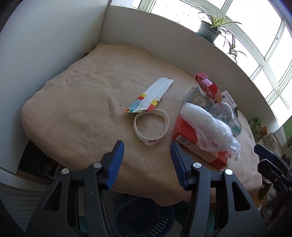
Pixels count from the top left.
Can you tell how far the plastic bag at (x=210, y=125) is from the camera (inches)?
Estimated at 5.3in.
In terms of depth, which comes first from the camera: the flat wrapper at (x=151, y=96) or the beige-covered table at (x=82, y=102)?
Going with the beige-covered table.
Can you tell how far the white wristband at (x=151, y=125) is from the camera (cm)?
That's 20.0cm.
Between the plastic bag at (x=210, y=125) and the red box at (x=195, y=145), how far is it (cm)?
Just about 4.9cm.
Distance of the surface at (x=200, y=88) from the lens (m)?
The camera is 0.249m from the surface at (x=200, y=88).
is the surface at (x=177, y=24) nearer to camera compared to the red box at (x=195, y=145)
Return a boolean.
false
